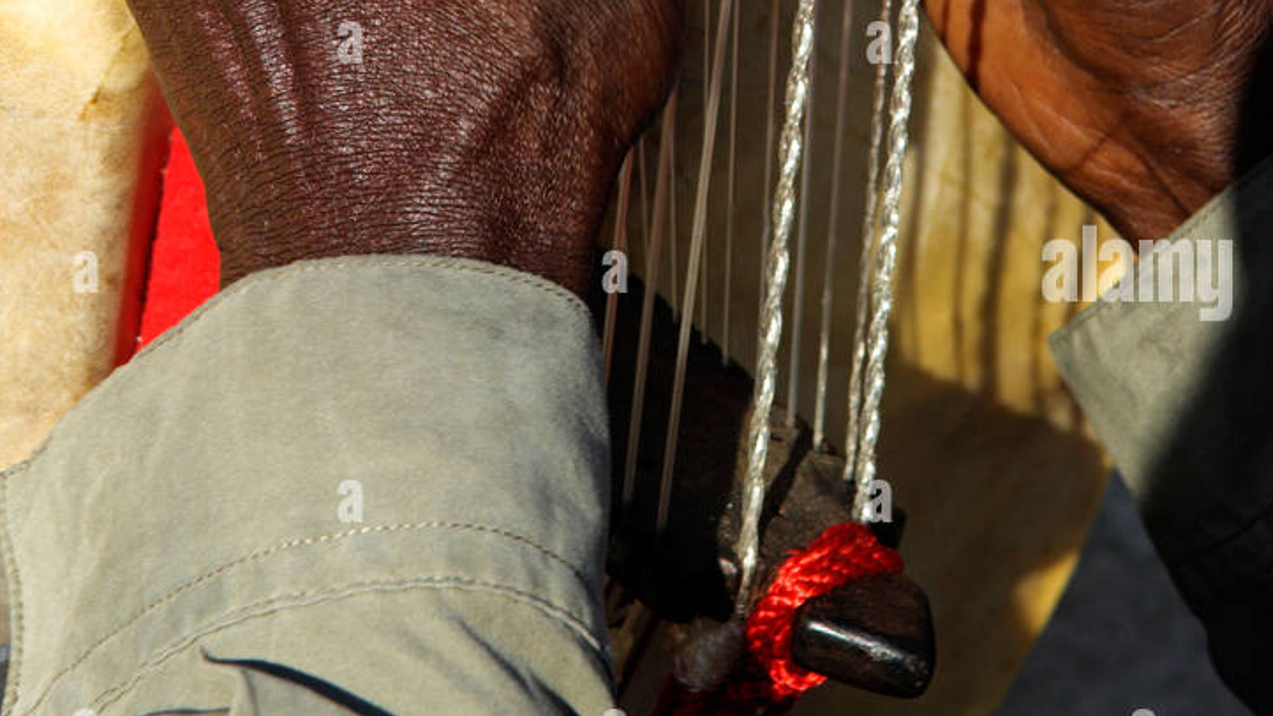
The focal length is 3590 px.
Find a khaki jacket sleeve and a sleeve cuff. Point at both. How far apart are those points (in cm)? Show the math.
Khaki jacket sleeve: at (316, 641), depth ≈ 60.5 cm
Sleeve cuff: at (304, 471), depth ≈ 61.7 cm
Offset in the image plane ≈ 2.7 cm
Depth offset = 61.7 − 60.5 = 1.2 cm
Straight-line distance = √(offset in the image plane² + depth offset²) = √(2.7² + 1.2²) = 3.0 cm
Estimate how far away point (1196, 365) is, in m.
0.806
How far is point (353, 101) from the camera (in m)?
0.650
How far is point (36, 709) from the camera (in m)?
0.637
